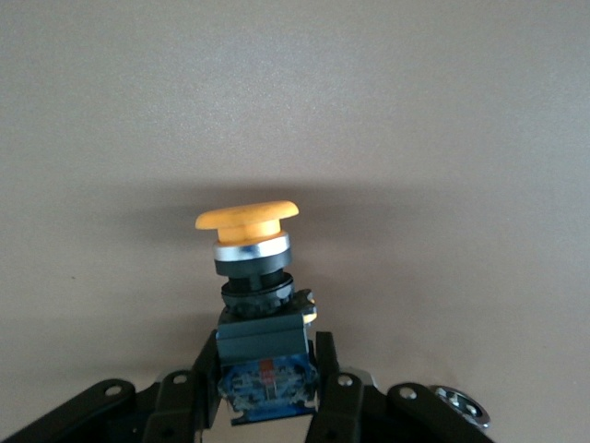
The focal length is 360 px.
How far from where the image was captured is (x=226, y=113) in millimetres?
171

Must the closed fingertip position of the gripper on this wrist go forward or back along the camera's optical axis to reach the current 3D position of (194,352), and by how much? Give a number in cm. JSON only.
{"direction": "forward", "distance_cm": 3.1}

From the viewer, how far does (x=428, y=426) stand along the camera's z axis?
0.094m

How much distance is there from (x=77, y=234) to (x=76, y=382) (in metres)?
0.083

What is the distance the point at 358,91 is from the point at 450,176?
2.57 inches

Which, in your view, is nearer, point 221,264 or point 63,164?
point 221,264

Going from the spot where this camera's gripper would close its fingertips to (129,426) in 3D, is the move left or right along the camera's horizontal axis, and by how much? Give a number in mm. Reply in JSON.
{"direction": "left", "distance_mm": 38}

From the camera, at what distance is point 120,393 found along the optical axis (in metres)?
0.108

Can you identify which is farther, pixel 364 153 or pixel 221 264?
pixel 364 153

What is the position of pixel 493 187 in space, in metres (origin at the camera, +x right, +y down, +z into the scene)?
(0.104, -0.019, 0.189)

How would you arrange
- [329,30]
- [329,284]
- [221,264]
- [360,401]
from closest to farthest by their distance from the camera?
[360,401] → [221,264] → [329,30] → [329,284]

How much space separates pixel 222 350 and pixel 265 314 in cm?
2.0

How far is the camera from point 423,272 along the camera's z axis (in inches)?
7.69

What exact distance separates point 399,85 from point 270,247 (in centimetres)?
10.8

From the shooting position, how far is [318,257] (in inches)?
7.44

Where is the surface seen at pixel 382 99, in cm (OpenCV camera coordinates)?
(4.2, -6.1, 17.5)

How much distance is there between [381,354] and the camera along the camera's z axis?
0.203 m

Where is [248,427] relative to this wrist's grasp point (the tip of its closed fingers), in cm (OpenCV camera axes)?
(-1.8, 6.0, 4.3)

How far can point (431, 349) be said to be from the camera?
0.673 ft

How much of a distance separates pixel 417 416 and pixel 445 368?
0.128m

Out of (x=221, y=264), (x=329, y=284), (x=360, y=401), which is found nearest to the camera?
(x=360, y=401)

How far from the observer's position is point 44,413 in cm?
19.5

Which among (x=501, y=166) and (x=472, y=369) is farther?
(x=472, y=369)

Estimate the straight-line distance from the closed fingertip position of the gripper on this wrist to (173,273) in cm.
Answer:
6.6

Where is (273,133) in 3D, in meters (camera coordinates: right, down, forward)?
(-0.012, -0.044, 0.175)

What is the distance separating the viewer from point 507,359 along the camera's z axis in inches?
8.29

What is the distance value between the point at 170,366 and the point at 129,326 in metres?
0.032
